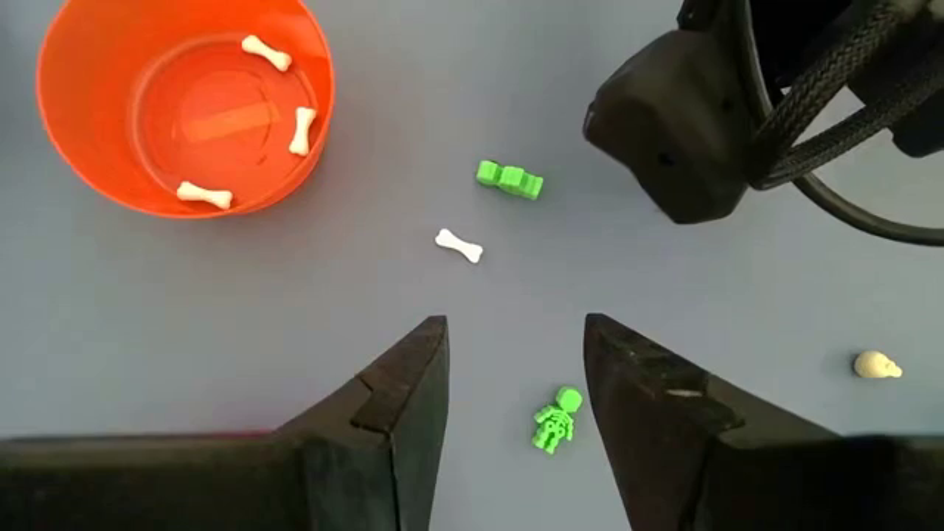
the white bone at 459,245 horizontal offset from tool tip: Left by 0.016m.
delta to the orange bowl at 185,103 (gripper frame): Left by 0.155m, then up by 0.046m, then forward by 0.158m.
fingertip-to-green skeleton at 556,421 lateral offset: Right by 0.034m.
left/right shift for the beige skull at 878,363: Right by 0.223m.
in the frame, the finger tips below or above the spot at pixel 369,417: Above.
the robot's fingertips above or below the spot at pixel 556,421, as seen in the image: Above.
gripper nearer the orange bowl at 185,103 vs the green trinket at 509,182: The green trinket.
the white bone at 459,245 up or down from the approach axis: Down.
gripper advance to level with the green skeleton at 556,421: 0.105m.
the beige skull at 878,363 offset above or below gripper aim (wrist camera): Down by 0.094m.
